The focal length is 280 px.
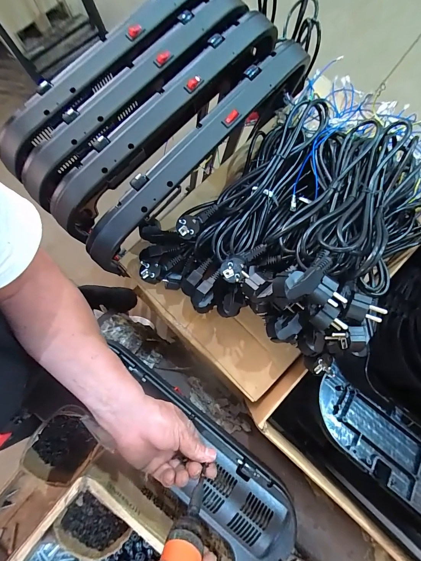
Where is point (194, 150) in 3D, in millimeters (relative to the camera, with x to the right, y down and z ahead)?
(-23, -182, 384)

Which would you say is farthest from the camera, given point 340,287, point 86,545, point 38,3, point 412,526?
point 38,3

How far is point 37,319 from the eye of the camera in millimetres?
366

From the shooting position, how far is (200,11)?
430mm

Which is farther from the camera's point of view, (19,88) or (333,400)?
(19,88)

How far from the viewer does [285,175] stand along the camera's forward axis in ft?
1.449

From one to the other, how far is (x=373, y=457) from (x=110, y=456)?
0.492 meters

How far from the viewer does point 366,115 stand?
0.440 metres

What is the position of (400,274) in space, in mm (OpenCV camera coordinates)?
(333, -10, 482)

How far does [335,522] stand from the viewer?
0.470 m

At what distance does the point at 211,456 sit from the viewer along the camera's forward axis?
38.9cm

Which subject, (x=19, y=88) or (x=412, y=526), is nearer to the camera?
(x=412, y=526)

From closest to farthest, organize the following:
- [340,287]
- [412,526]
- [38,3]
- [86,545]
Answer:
[340,287]
[412,526]
[86,545]
[38,3]

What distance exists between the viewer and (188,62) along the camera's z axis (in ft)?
1.386

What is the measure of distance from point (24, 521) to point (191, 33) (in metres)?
1.107

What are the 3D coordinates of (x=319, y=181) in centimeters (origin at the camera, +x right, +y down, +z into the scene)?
(17.1, -15.5, 43.3)

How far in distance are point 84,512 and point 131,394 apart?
1.421ft

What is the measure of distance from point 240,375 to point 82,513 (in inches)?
19.34

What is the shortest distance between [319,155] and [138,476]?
27.40 inches

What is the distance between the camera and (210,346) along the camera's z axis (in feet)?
1.544

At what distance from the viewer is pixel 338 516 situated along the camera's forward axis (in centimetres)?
48.1

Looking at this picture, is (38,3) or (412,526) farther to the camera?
(38,3)

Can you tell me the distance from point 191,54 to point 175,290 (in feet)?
1.218
